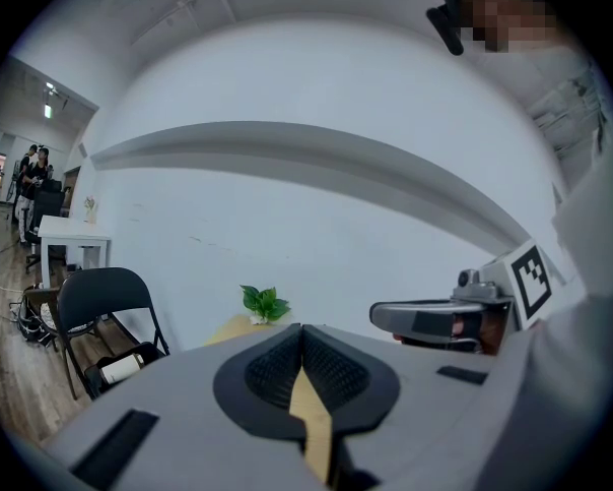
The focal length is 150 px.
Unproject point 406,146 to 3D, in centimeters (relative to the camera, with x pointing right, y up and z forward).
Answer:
(34.6, 34.1, 42.6)

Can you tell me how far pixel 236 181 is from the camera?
64.3cm

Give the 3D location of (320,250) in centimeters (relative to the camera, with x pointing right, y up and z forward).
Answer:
(5.5, -2.0, 60.6)

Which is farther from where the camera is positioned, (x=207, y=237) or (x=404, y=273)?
(x=207, y=237)

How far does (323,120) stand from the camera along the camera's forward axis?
0.45 metres

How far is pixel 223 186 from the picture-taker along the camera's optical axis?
25.47 inches

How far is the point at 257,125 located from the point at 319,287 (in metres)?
0.69

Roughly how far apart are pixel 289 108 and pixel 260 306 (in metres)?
0.76

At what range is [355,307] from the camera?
58.7 centimetres

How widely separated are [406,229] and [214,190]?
88.7 cm

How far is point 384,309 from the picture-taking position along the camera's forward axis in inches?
5.44

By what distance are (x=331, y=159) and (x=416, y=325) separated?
670 millimetres

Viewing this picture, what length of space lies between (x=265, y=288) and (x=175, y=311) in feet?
1.90

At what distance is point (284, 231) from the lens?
0.62 m

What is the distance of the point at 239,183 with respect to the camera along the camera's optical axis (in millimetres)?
641

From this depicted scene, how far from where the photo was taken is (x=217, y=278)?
63.0 cm

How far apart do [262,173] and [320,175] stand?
257mm

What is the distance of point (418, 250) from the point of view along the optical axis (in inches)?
22.66

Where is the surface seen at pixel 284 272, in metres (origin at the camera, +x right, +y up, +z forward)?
(-0.089, -0.112, 0.612)
